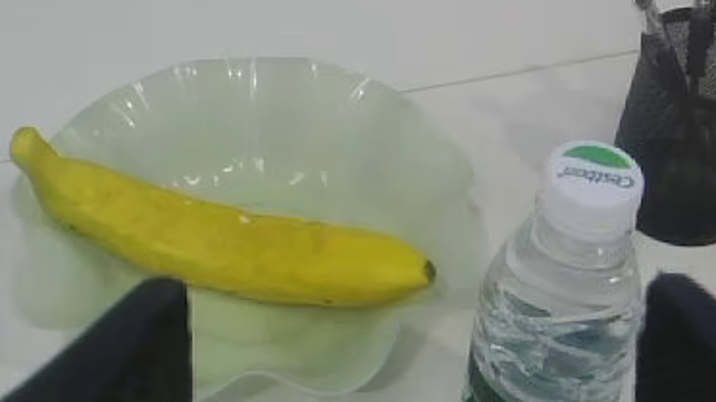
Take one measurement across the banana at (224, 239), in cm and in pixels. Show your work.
Physical size ≈ 17.9 cm
Endpoints: (31, 182), (409, 295)
Apparent size = sqrt((409 - 31)^2 + (295 - 182)^2) = 395 px
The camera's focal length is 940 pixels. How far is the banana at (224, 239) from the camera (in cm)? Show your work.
Distance from the camera = focal length * physical size / apparent size = 940 * 17.9 / 395 = 42.6 cm
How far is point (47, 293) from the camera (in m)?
0.414
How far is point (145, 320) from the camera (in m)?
0.103
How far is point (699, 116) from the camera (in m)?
0.468
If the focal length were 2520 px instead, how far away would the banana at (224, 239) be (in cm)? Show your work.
Distance from the camera = focal length * physical size / apparent size = 2520 * 17.9 / 395 = 114.2 cm
